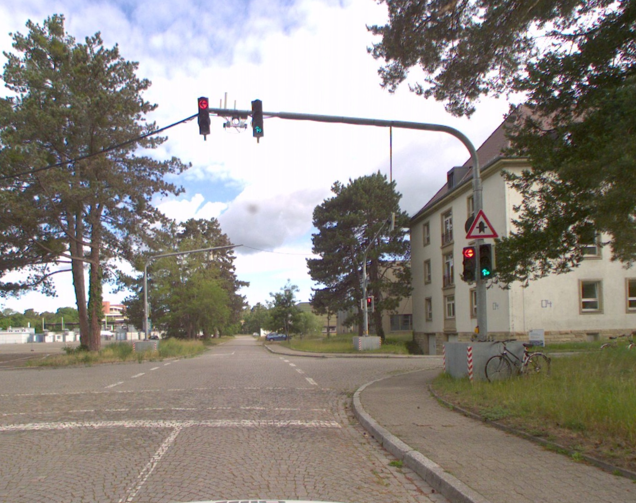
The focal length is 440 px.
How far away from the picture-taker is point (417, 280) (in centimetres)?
4582

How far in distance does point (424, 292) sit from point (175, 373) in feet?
106

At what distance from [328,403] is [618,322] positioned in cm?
2880

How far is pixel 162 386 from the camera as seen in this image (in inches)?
467

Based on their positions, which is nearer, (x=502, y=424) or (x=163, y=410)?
(x=502, y=424)

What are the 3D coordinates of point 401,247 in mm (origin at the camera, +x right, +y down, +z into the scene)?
(7022, -132, 41638)

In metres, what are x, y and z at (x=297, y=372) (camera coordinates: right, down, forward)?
(-0.75, 4.27, 15.53)

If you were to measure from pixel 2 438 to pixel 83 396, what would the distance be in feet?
14.5

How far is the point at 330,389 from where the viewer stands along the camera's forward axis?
461 inches

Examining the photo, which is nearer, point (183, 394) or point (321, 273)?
point (183, 394)

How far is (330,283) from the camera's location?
142ft

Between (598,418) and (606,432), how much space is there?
178 millimetres

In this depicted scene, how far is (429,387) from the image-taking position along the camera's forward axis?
1073 centimetres

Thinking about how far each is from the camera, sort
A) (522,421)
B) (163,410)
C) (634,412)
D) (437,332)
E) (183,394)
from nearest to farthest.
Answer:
(634,412), (522,421), (163,410), (183,394), (437,332)

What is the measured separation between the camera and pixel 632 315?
31.6 m

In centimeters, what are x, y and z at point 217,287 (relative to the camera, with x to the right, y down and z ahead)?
(-1359, 463, 5790)

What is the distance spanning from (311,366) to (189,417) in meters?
10.8

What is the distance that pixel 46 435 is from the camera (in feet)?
19.8

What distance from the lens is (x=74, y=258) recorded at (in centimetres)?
2433

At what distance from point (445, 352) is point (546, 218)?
259 inches

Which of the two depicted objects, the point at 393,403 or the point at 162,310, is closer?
the point at 393,403

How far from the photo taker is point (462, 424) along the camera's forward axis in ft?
22.0

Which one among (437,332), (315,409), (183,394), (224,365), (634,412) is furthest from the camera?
(437,332)
